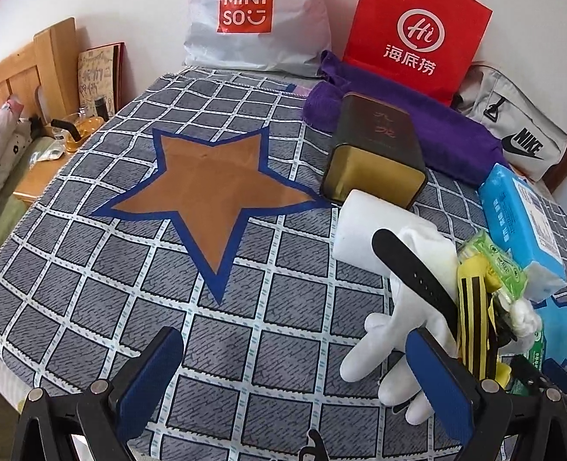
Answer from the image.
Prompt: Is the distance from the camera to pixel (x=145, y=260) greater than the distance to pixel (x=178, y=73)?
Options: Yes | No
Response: No

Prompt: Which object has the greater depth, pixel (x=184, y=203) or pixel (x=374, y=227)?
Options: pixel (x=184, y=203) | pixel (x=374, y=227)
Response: pixel (x=184, y=203)

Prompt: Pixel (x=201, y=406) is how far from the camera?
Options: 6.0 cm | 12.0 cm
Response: 12.0 cm

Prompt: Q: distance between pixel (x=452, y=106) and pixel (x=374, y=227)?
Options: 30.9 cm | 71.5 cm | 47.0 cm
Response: 47.0 cm

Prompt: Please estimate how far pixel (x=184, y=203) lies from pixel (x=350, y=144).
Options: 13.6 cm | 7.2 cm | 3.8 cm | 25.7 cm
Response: 13.6 cm

